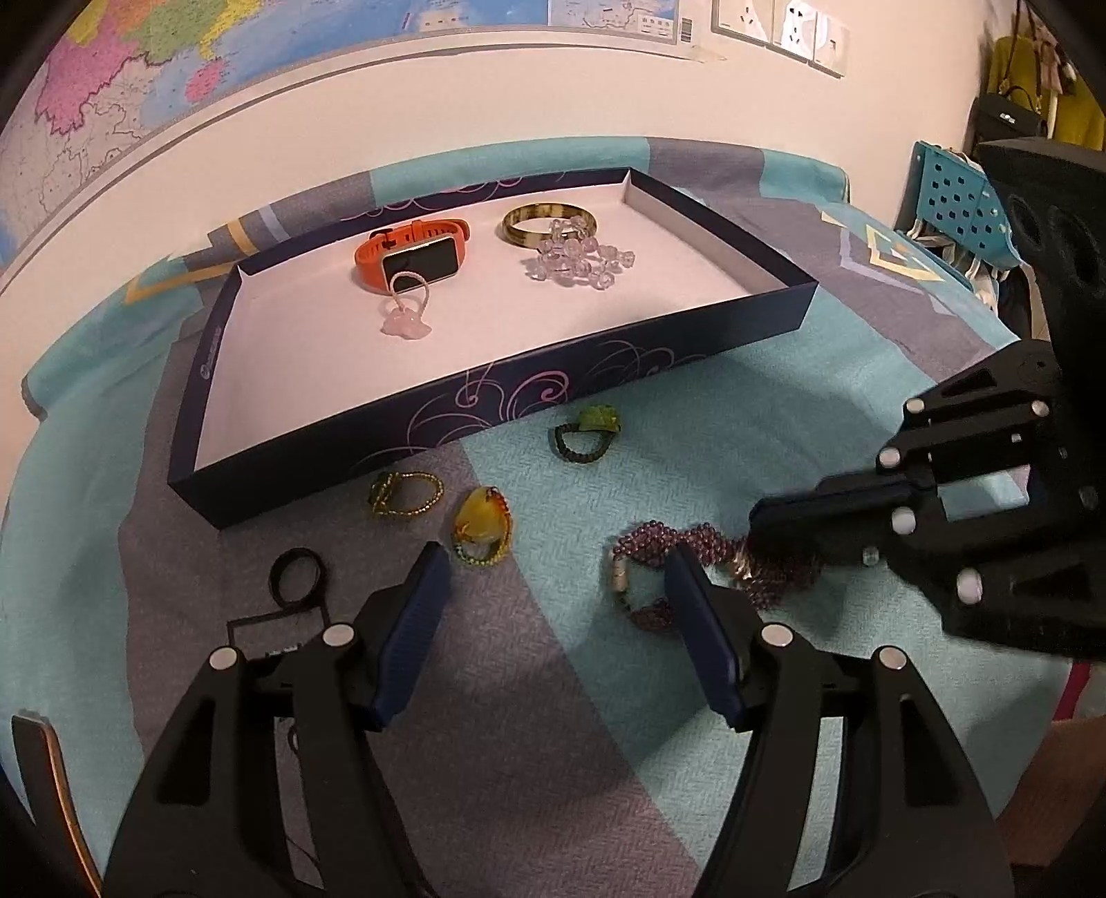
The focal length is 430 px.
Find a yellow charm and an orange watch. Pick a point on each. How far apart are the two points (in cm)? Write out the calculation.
Yellow charm: at (482, 522), depth ~ 12.3 cm
Orange watch: at (410, 257), depth ~ 19.8 cm
Difference in the image plane ~ 13.3 cm
Depth difference = 19.8 - 12.3 = 7.5 cm
Total distance = sqrt(difference in the image plane**2 + depth difference**2) = sqrt(13.3**2 + 7.5**2) = 15.3 cm
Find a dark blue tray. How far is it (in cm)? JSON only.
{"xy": [483, 408], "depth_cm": 14.5}
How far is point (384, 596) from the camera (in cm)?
9.1
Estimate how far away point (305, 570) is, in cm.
11.8
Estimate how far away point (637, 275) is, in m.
0.224
